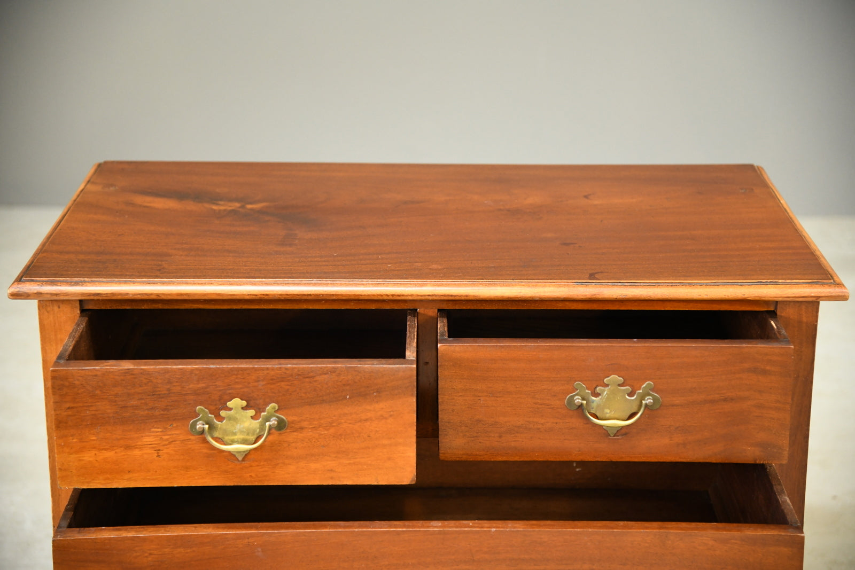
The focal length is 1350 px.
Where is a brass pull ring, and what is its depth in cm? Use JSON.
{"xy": [238, 427], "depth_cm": 125.7}
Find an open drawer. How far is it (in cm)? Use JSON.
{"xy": [243, 371], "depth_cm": 123.2}
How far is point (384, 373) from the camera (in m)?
1.227
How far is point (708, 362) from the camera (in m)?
1.256
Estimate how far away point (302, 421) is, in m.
1.255
